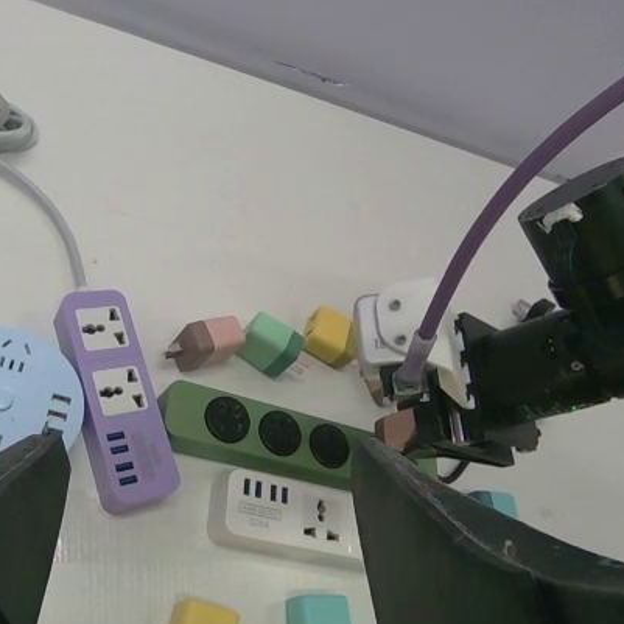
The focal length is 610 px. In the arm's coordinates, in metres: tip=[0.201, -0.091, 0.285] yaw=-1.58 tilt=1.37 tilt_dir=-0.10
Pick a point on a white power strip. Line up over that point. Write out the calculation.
White power strip: pixel (263, 512)
Going straight down, the gripper lands at: (35, 584)
Offset right in the picture ≈ 0.146 m
Offset up in the picture ≈ 0.057 m
Picture right, in the arm's axes = (cos(yaw), sin(yaw)) = (cos(-1.58), sin(-1.58)) = (-0.009, -1.000)
Picture up, in the arm's axes = (-sin(yaw), cos(yaw)) = (1.000, -0.009)
Move = offset right * picture right + offset up * picture up = 0.146 * (-0.009, -1.000) + 0.057 * (1.000, -0.009) = (0.056, -0.147) m
Target = tip + move = (0.201, -0.091) + (0.056, -0.147) = (0.257, -0.238) m
Distance to move = sqrt(0.056^2 + (-0.147)^2) = 0.157 m
Lined up already (within 0.02 m)? 0.157 >= 0.02, so no
